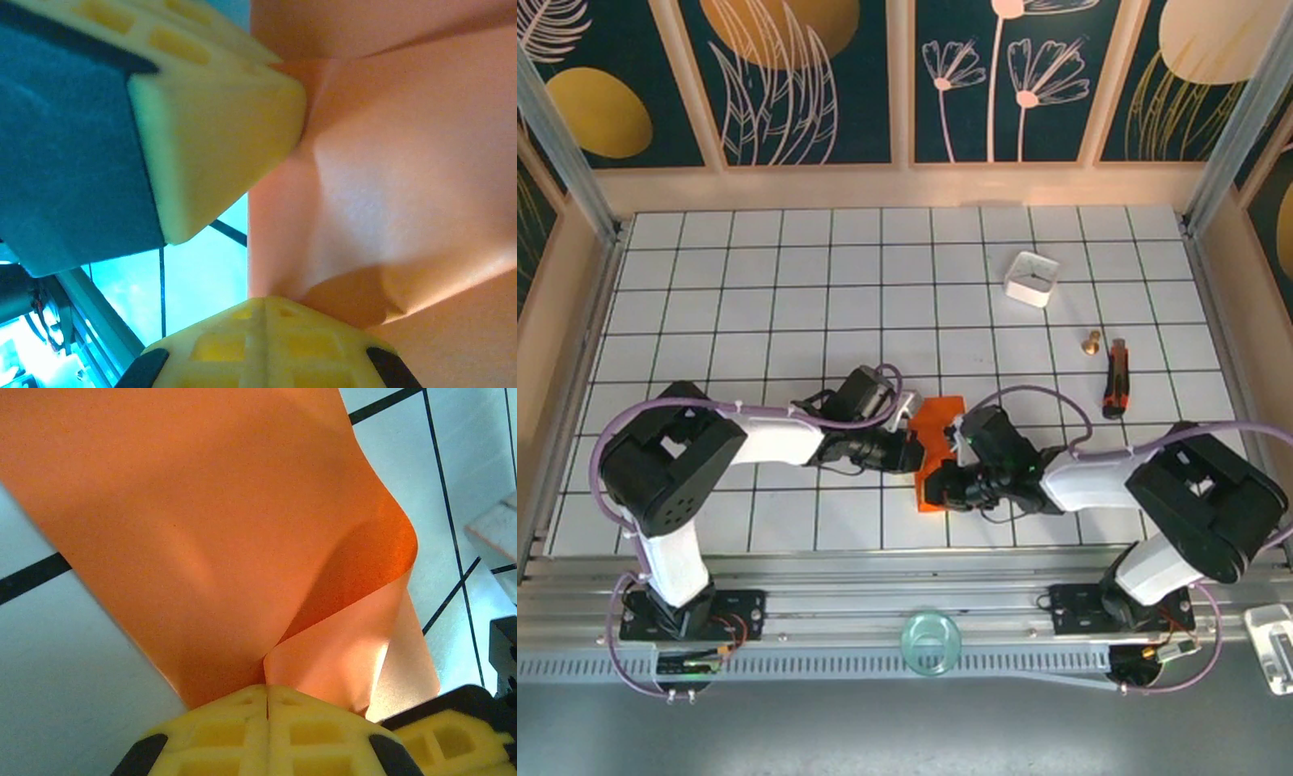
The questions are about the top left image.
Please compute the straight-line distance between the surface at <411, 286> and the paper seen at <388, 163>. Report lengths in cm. Approximately 2.5 cm.
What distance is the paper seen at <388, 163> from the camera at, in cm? Approximately 6.2 cm.
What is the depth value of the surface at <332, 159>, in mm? Approximately 71 mm.
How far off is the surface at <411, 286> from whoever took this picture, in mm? Approximately 63 mm.
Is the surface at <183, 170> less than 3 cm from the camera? No.
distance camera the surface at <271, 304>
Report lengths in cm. Approximately 8.4 cm.
